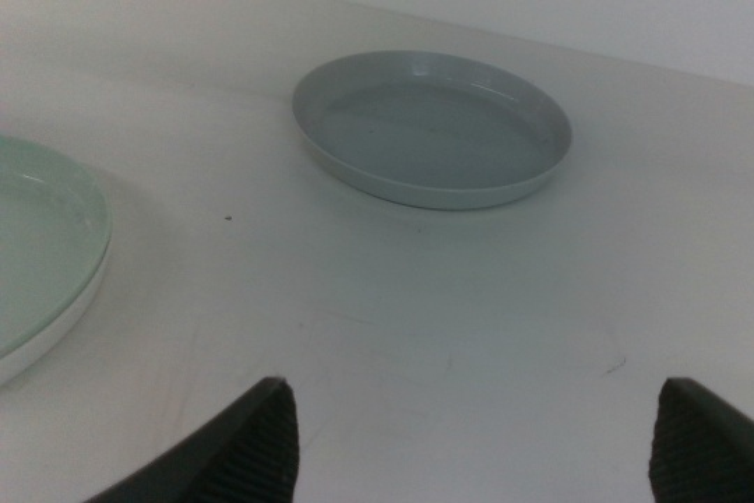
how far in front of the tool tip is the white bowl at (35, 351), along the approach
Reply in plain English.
Looks like 4.7 inches.
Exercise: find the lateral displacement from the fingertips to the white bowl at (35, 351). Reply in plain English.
I'd say 6.6 inches to the left.
